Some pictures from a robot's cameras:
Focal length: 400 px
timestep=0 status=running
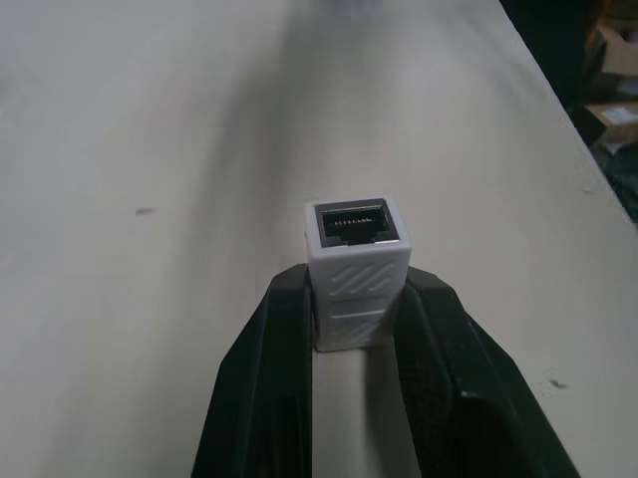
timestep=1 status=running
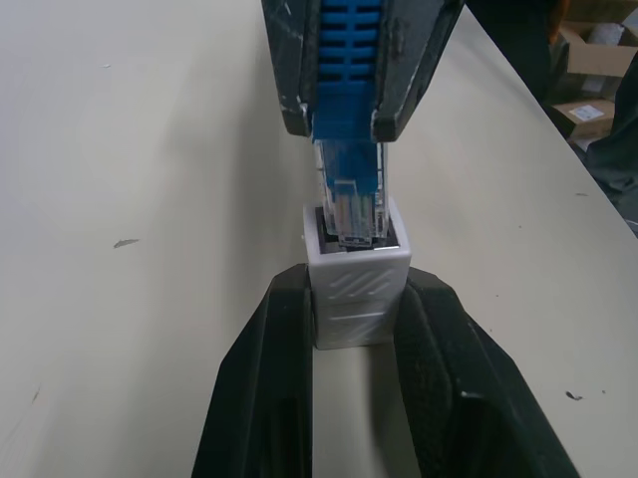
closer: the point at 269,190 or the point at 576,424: The point at 576,424
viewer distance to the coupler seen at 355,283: 8.1 centimetres
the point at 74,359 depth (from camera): 9.4 centimetres
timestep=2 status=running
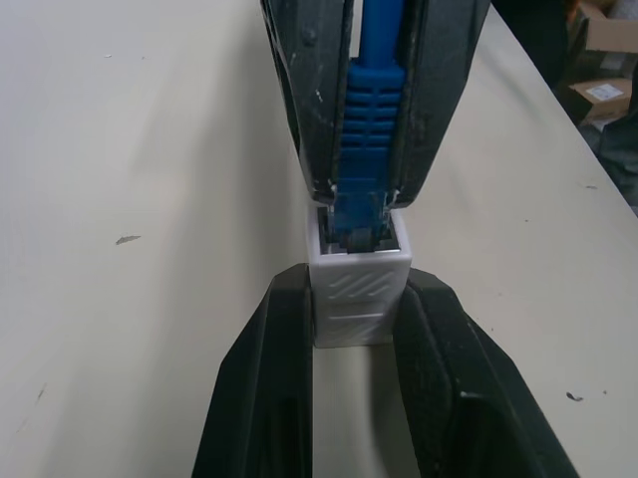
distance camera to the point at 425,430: 6.8 centimetres
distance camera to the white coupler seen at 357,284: 8.1 centimetres
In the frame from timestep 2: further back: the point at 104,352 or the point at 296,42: The point at 104,352
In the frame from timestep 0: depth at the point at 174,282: 11.0 centimetres
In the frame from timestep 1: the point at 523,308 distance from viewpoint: 10.7 centimetres
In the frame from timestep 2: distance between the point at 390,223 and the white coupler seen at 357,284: 1.4 centimetres
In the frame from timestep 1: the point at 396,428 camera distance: 8.5 centimetres
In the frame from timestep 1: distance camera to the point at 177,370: 9.3 centimetres
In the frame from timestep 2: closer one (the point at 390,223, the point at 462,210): The point at 390,223
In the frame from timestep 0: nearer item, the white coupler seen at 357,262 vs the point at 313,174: The white coupler seen at 357,262
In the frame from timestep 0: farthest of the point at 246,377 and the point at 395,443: The point at 395,443
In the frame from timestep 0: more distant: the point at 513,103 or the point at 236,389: The point at 513,103
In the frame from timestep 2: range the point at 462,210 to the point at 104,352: 11.2 centimetres
